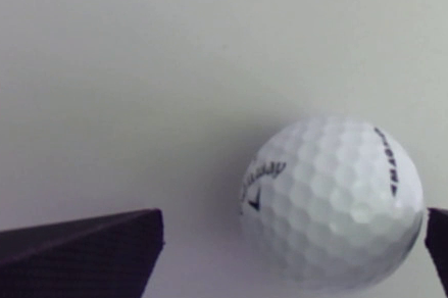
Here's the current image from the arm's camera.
breadth of the golf ball = 4 centimetres
the golf ball distance to camera = 9 centimetres
